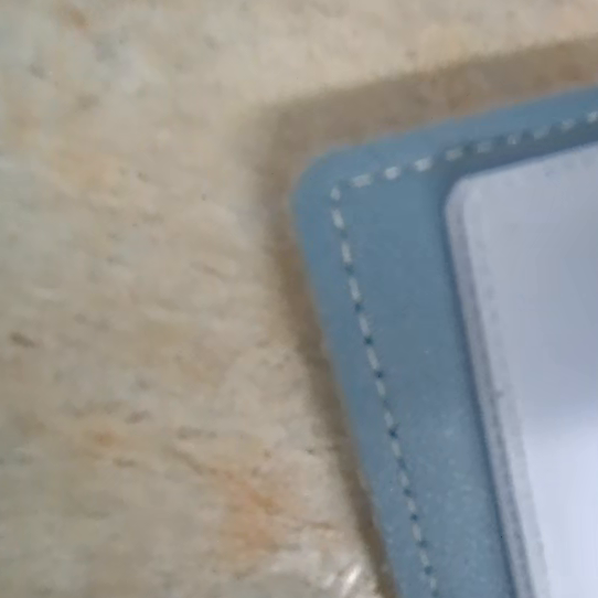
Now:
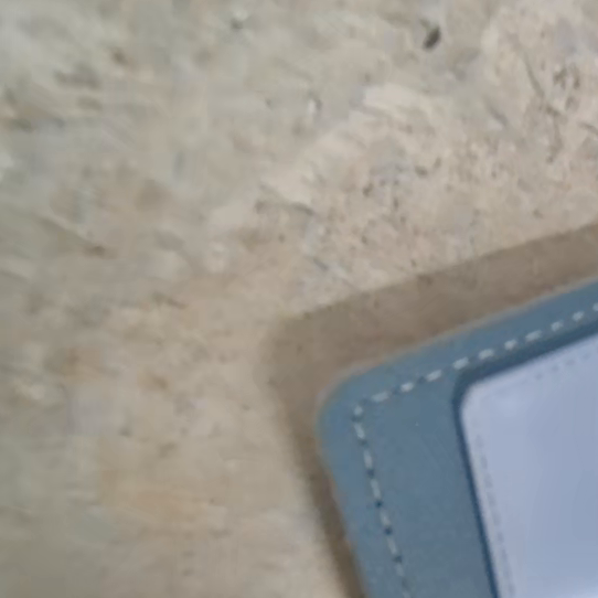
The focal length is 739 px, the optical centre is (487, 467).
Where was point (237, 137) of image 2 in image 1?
out of view
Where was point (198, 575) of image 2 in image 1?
[127, 264]
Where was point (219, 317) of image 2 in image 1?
out of view
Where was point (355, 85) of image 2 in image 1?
out of view
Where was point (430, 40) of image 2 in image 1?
out of view
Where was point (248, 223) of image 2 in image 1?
out of view
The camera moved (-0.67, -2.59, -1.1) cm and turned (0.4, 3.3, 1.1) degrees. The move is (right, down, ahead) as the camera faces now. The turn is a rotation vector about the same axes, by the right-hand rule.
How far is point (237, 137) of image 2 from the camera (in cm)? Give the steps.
In image 1: out of view, so can't triangulate
Depth ≈ 6.9 cm
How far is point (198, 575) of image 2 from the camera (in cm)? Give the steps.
In image 1: (127, 264)
Lens distortion: small, but non-square pixels can throw off triangulation
Depth ≈ 7.5 cm
